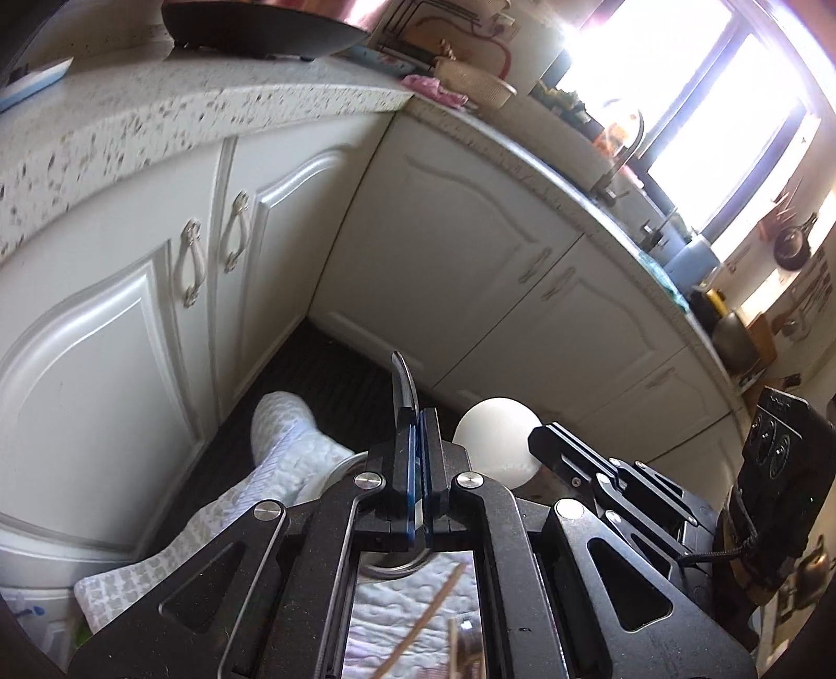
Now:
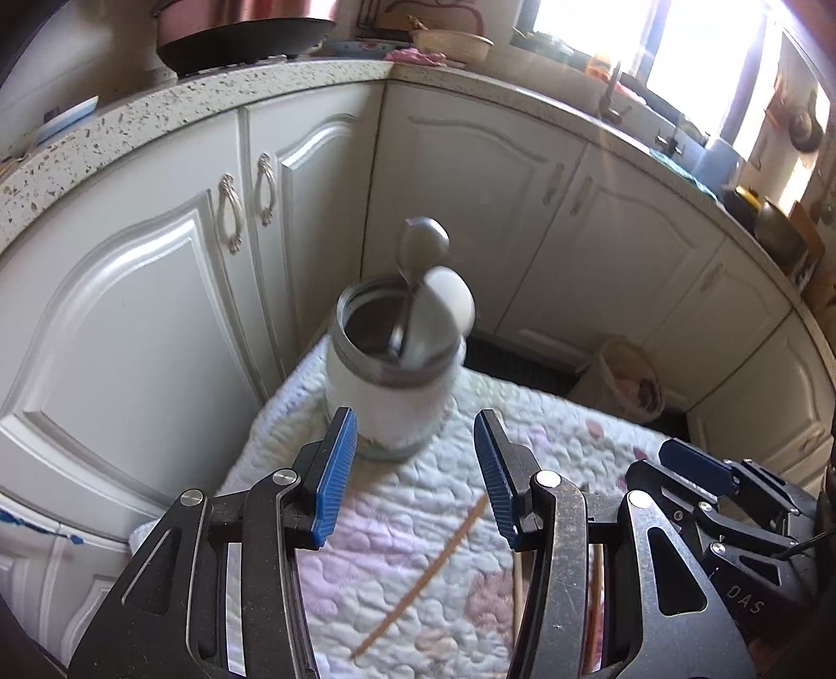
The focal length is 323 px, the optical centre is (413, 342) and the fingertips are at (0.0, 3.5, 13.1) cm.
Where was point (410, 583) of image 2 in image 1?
[365, 677]
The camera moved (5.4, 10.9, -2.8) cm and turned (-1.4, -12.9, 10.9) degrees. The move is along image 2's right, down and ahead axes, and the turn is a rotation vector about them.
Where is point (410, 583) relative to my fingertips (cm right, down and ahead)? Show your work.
Same point in image 1: (365, 677)
Lens distortion: too large to triangulate
Estimated depth ≈ 19.8 cm
Right of the camera ≈ -0.2 cm
Down from the camera ≈ 18.6 cm
Offset = (right, down, depth) - fingertips = (-0.2, 18.6, 19.8) - (0.0, 3.5, 13.1) = (-0.2, 15.1, 6.7) cm
Between the fingers? no
